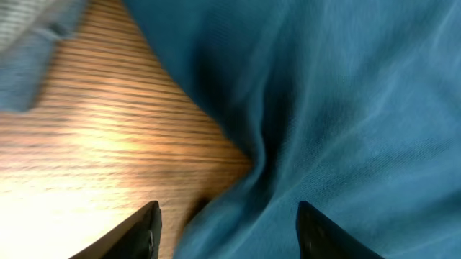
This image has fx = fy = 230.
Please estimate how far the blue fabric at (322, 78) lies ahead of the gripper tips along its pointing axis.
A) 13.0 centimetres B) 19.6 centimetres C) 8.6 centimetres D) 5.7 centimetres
D
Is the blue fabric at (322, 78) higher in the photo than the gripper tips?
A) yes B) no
A
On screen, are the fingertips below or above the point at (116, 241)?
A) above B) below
A
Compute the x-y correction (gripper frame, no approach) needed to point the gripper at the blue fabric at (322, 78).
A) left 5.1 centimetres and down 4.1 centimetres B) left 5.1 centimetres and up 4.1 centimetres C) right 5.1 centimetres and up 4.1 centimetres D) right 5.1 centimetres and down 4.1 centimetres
C
